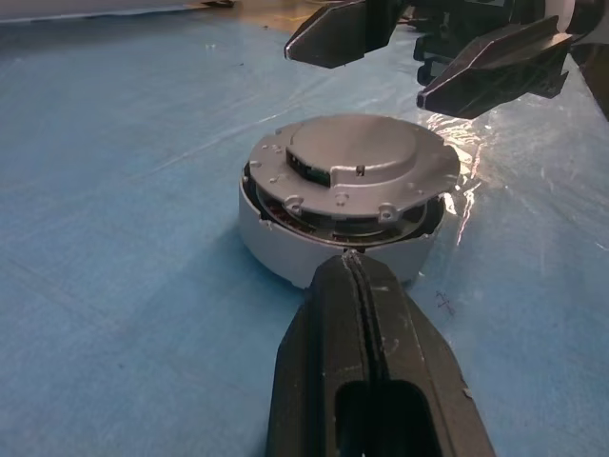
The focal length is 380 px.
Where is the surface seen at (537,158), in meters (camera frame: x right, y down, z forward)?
(0.195, -0.062, 0.313)

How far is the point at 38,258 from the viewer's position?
16.1cm

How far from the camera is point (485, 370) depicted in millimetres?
138

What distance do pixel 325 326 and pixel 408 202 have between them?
0.254 ft

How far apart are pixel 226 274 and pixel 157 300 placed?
0.100 feet

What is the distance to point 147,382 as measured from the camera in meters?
0.123

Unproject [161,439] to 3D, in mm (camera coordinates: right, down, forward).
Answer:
(-43, 61, 110)

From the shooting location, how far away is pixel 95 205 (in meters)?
0.194

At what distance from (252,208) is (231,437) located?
7.7 centimetres

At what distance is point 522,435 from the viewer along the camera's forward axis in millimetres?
120

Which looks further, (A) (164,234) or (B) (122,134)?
(B) (122,134)

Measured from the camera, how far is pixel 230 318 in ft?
0.480

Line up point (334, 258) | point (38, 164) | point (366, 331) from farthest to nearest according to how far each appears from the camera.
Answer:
point (38, 164)
point (334, 258)
point (366, 331)

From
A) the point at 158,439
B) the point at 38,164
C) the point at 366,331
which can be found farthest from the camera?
the point at 38,164

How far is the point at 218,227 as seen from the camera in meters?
0.190

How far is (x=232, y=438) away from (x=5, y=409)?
0.070 meters

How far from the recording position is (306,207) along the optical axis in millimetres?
131

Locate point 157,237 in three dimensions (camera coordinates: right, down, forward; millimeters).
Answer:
(-71, 3, 179)

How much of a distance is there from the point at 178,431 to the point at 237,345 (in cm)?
3.4

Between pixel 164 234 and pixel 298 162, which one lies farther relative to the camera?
pixel 164 234

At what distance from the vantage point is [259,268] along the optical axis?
0.169m

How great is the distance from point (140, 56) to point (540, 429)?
470mm

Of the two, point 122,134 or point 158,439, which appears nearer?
point 158,439
